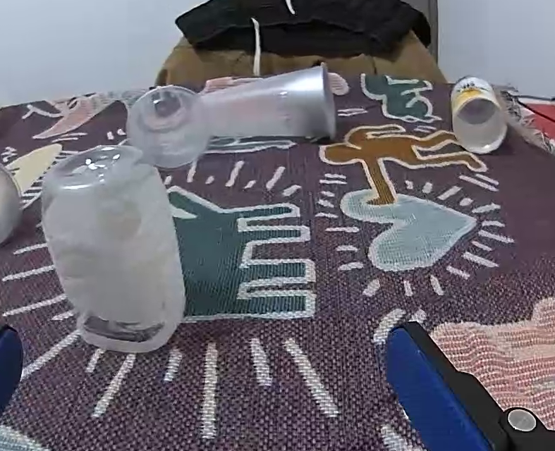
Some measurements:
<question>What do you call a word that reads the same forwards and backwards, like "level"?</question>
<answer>A palindrome</answer>
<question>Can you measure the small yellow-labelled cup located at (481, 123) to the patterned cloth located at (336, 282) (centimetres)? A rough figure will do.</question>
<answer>Roughly 27 cm</answer>
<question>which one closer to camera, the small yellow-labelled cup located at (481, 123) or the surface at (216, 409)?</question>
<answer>The surface at (216, 409)</answer>
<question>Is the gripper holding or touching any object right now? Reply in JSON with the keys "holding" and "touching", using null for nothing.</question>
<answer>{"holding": null, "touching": null}</answer>
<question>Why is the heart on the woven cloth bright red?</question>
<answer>It isn't; it's pale blue-grey.</answer>
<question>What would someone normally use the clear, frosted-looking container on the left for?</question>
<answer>Holding drinks</answer>
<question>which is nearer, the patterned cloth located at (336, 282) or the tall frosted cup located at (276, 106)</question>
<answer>The patterned cloth</answer>
